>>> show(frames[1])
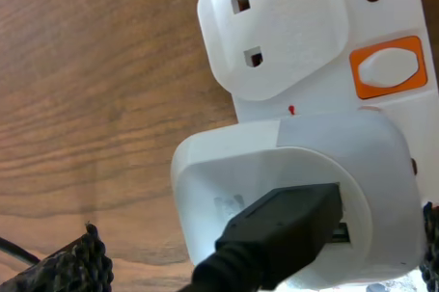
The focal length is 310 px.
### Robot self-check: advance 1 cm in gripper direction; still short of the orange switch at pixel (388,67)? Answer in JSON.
{"answer": true}

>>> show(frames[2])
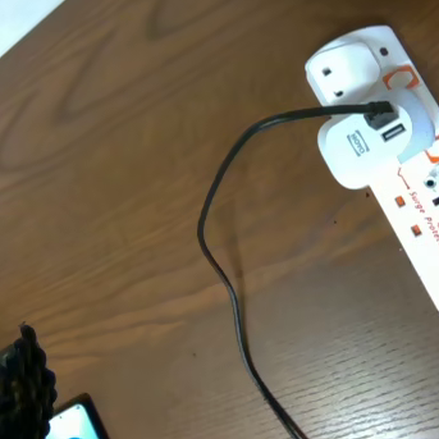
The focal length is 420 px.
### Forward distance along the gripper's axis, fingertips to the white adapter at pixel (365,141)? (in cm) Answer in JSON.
{"answer_cm": 18.7}

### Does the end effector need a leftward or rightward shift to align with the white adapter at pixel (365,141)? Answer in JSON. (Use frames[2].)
{"answer": "right"}

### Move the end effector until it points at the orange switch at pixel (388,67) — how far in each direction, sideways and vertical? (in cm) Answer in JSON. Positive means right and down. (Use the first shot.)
{"right_cm": 4.1, "down_cm": -5.1}

